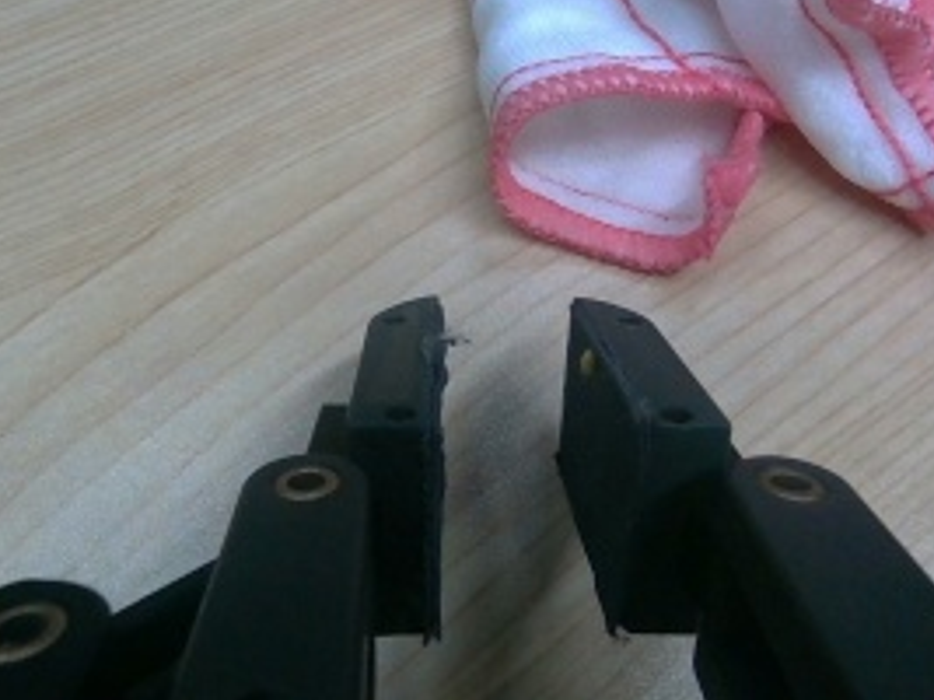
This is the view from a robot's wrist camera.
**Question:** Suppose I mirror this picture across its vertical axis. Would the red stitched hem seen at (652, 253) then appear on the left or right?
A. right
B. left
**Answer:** B

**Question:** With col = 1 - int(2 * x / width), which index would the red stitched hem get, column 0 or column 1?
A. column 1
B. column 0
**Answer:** B

